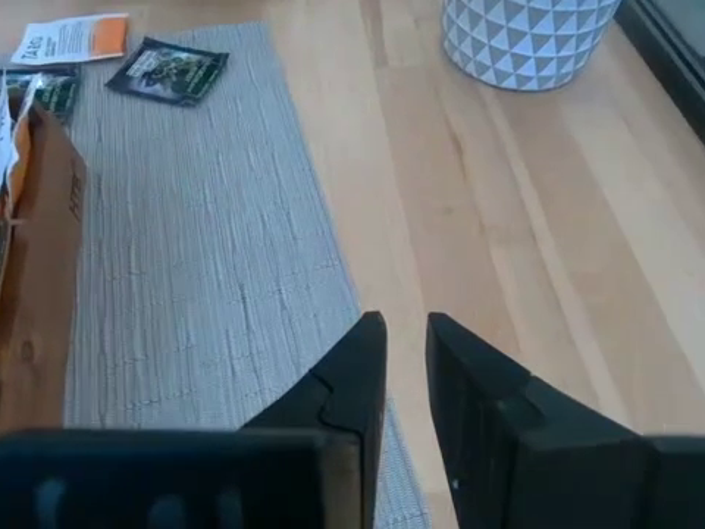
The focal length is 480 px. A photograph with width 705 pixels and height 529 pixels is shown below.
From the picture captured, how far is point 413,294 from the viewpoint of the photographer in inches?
11.01

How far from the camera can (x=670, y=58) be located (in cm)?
38.3

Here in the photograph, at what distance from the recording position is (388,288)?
0.922ft

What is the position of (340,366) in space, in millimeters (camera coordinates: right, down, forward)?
(-2, 17, 78)

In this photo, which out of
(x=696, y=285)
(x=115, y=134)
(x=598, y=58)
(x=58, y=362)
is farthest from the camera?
(x=598, y=58)

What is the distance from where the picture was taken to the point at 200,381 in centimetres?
24.9

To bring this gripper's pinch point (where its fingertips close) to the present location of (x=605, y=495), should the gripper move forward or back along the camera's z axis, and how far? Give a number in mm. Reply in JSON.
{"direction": "back", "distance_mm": 68}

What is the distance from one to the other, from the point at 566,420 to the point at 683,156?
0.37 m

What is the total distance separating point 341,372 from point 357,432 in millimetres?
16

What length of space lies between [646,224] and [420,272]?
0.16 meters

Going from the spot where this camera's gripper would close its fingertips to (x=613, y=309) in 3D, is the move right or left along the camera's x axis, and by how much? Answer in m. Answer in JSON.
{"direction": "right", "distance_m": 0.142}

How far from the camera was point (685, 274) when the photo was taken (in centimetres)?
29.3

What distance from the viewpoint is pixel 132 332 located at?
262 millimetres

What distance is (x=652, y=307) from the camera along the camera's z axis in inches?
11.00

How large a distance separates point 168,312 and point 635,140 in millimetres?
349

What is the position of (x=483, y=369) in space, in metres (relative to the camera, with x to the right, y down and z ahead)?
(0.021, 0.017, 0.076)

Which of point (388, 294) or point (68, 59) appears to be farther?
point (68, 59)

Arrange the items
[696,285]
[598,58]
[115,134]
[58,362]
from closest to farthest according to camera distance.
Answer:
[58,362], [696,285], [115,134], [598,58]

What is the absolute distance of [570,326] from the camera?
271mm

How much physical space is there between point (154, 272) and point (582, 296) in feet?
0.83

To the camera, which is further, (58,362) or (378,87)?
(378,87)

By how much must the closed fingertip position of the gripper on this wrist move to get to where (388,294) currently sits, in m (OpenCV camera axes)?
(0.009, -0.001, 0.170)

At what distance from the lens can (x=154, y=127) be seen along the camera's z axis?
1.135 feet

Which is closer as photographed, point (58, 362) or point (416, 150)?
point (58, 362)

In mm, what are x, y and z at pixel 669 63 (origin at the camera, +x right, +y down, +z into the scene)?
(260, -164, 384)

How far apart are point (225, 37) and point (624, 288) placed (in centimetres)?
36.1

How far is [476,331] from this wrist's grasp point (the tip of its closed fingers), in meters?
0.17
